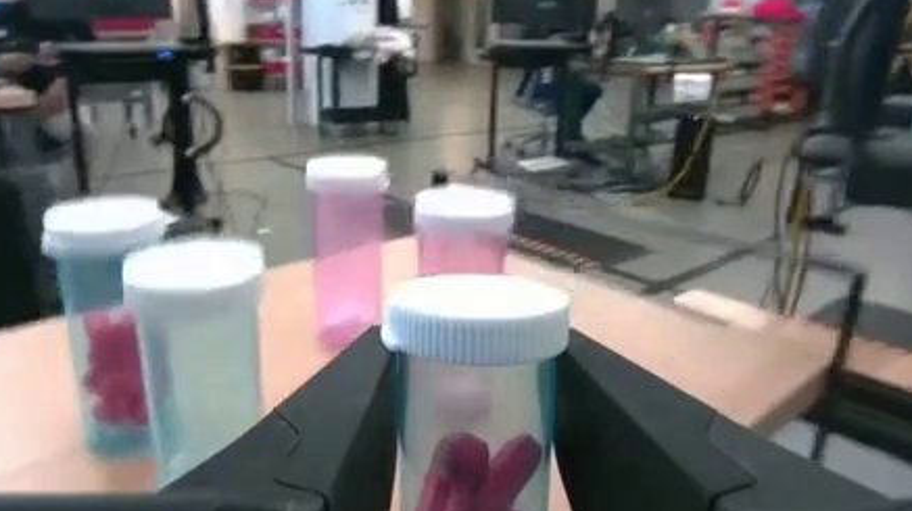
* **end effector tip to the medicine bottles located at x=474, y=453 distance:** 2.1 centimetres
